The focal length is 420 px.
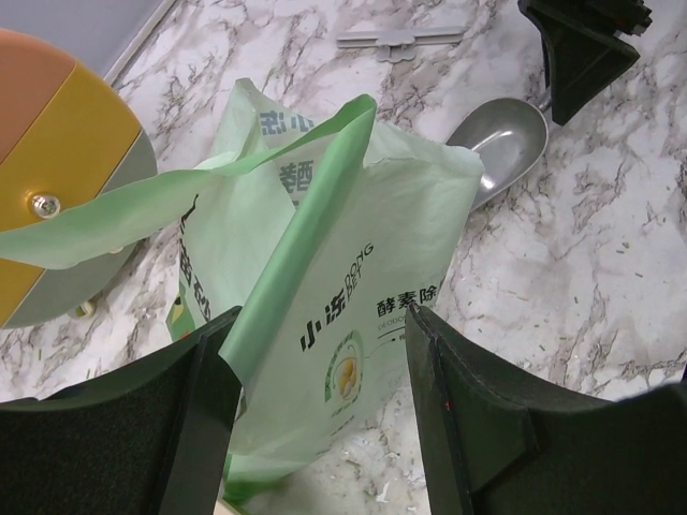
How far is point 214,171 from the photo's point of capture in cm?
18.3

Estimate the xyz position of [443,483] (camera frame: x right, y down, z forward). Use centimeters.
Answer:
(2.2, 5.0, 9.5)

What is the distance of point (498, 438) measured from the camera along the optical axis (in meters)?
0.06

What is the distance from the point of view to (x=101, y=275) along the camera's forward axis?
42.4cm

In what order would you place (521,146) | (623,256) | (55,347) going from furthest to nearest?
(55,347), (521,146), (623,256)

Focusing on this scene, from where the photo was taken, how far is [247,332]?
123mm

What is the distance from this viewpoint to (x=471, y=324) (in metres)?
0.38

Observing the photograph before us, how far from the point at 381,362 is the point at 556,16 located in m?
0.29

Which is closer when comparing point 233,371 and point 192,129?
point 233,371

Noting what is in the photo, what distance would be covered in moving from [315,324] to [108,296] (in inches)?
14.56

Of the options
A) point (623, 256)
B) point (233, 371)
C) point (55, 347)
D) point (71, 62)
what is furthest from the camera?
point (55, 347)

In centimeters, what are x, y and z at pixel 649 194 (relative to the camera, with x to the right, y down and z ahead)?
(28.4, -6.4, 39.0)

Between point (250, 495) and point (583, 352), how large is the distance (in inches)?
12.30

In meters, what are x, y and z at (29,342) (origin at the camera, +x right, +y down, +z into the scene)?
(-0.350, 0.088, 0.458)

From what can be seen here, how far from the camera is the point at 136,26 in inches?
23.36

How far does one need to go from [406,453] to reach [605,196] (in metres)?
0.30

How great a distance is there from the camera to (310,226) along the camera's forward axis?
5.35 inches

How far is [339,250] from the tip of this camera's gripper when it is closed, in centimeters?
4.3

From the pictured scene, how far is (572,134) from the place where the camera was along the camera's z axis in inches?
16.65

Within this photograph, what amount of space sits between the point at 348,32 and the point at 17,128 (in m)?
0.37

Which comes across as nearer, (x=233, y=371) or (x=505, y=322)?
(x=233, y=371)

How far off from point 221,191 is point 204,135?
1.158 feet

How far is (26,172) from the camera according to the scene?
322mm

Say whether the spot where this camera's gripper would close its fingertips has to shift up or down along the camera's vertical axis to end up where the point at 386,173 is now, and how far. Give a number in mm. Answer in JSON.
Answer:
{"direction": "up", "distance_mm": 60}

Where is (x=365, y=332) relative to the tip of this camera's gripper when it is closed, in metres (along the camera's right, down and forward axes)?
(0.017, 0.019, 0.080)

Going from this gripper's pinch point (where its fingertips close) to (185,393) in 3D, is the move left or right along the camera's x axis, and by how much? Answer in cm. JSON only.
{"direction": "left", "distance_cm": 2.7}
